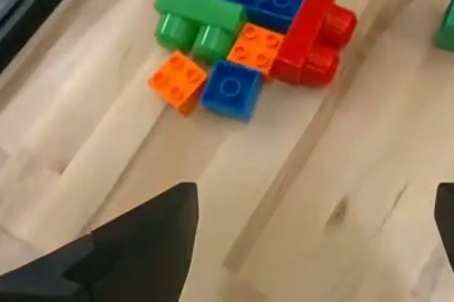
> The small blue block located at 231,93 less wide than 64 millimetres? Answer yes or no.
yes
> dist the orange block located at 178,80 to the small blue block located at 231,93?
around 39 millimetres
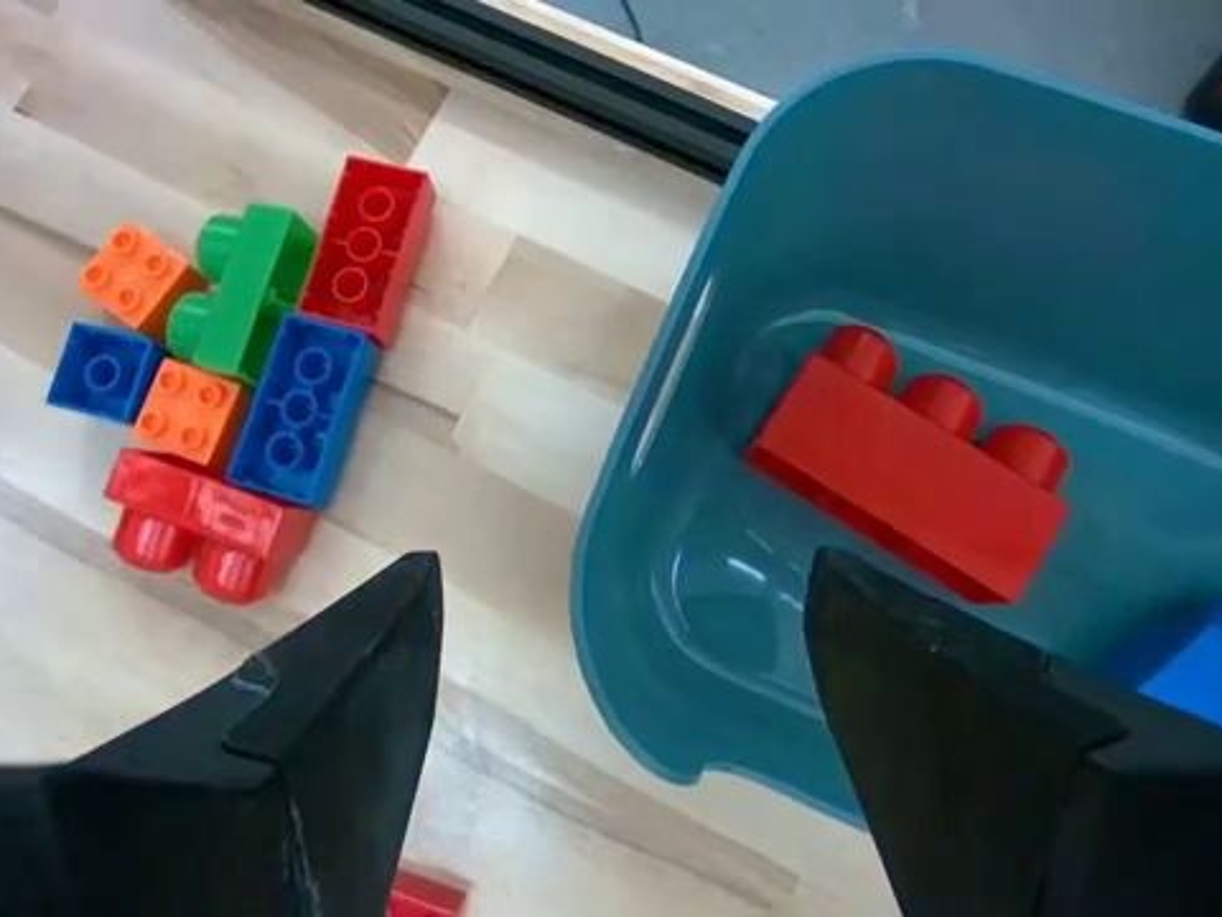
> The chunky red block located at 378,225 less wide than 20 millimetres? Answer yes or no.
no
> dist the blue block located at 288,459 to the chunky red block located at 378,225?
around 92 millimetres
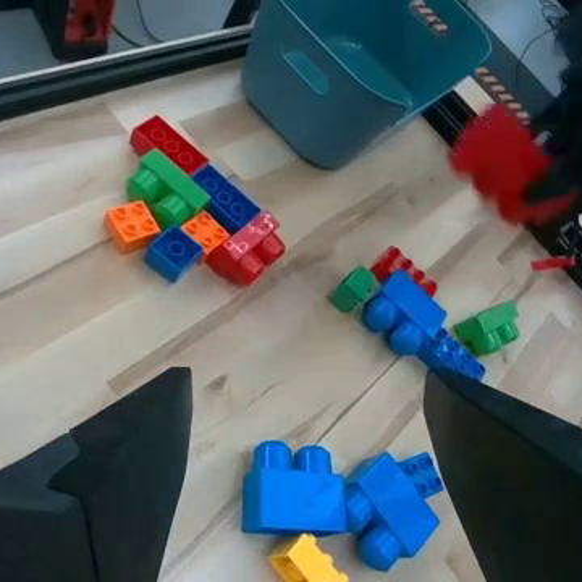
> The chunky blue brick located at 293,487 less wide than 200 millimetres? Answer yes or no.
yes
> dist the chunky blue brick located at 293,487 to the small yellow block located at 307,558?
around 44 millimetres
